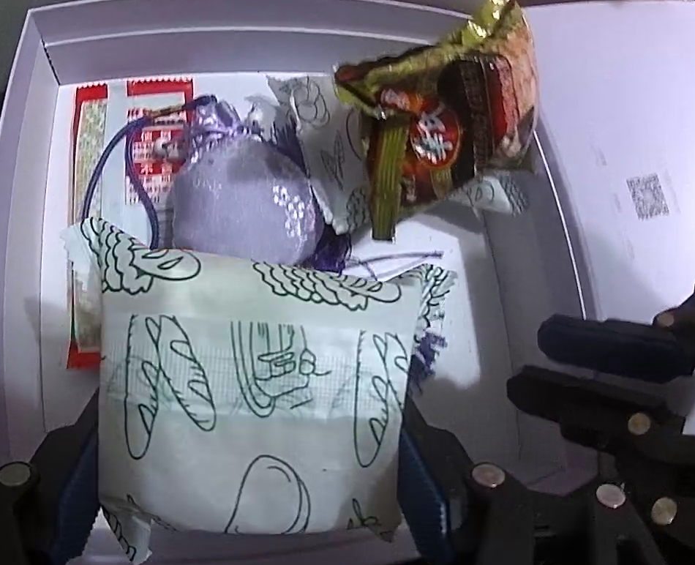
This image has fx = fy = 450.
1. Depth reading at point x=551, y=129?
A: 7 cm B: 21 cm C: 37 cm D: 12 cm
B
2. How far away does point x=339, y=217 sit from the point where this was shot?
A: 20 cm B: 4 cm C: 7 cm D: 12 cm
A
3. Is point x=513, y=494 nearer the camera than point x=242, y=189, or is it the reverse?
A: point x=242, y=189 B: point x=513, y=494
B
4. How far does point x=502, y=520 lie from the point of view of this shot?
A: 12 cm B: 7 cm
B
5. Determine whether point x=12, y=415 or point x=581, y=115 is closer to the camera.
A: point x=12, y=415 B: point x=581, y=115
A
